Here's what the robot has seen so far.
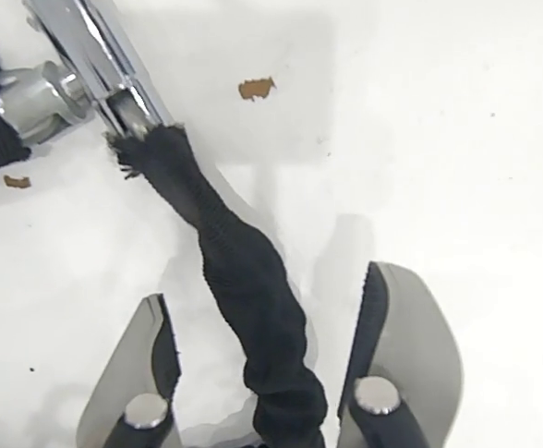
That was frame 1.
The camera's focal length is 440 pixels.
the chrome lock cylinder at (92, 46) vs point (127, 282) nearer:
the chrome lock cylinder at (92, 46)
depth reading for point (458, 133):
14.6 cm
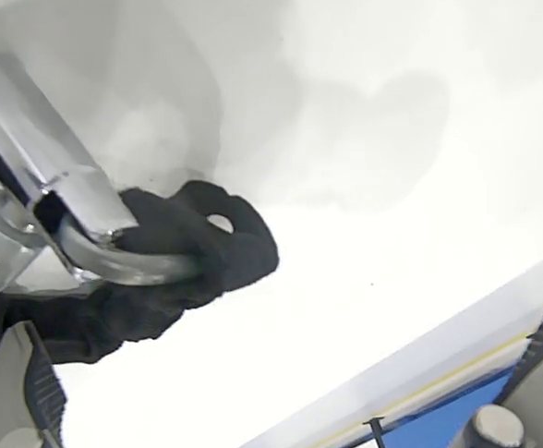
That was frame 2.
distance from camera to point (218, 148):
14.1 cm
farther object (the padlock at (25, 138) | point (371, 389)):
point (371, 389)
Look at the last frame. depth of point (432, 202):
19.0 cm
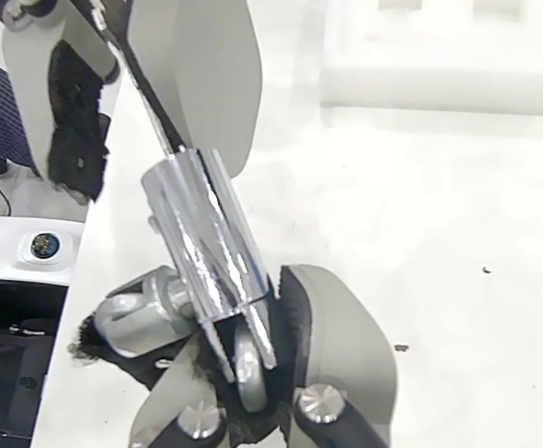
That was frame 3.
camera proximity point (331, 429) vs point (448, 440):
point (331, 429)
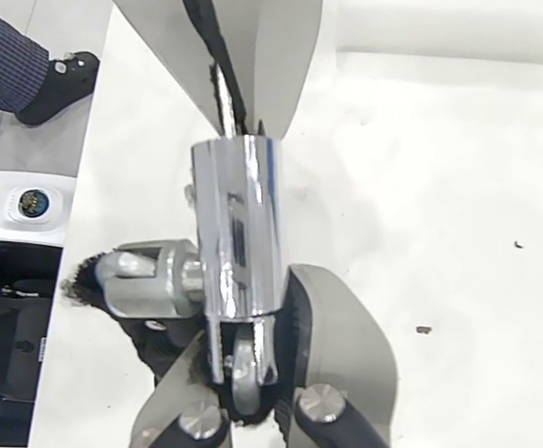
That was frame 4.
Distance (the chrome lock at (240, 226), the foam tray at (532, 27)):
36.2 cm
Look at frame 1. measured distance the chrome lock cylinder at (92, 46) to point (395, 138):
9.1 cm
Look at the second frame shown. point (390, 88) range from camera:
14.0 cm
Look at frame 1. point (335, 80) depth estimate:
14.1 cm
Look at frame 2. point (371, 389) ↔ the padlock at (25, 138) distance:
278.9 cm
